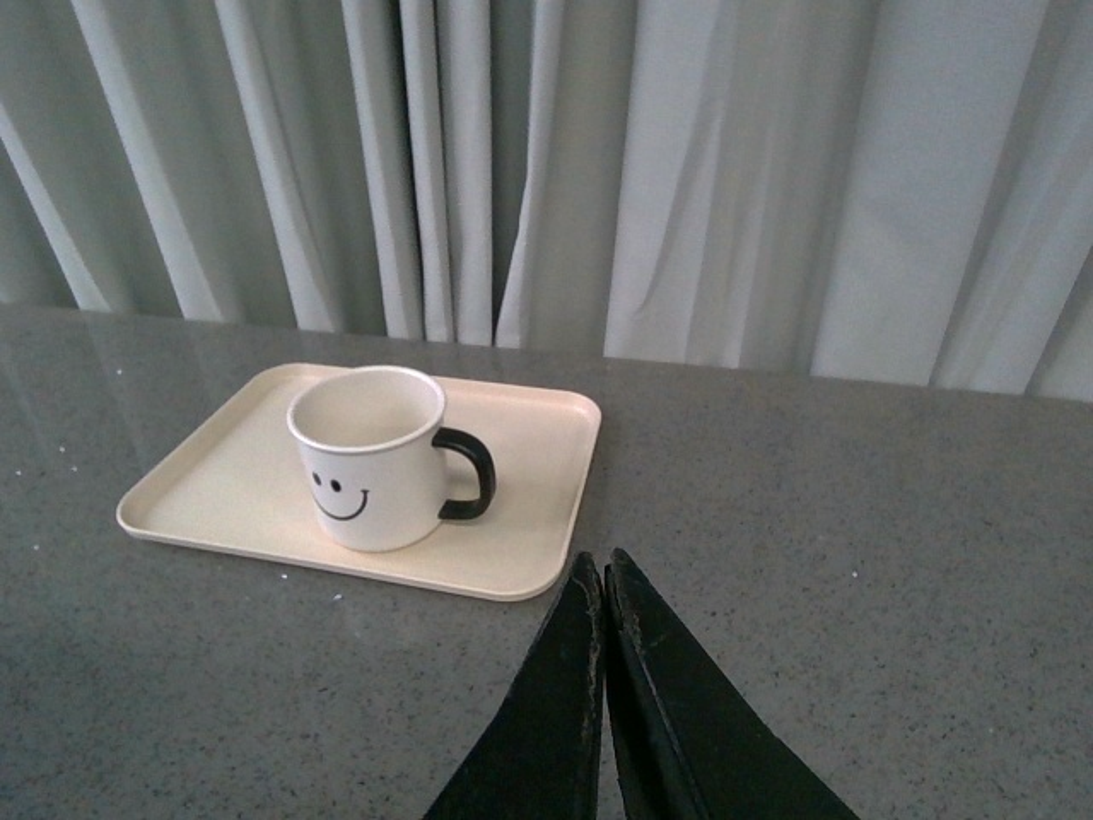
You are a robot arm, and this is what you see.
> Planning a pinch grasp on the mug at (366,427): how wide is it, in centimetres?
9.5 centimetres
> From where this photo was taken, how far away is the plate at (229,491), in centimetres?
48.5 centimetres
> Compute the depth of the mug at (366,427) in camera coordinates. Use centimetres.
46.3 centimetres
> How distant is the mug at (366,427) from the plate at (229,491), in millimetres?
116 millimetres
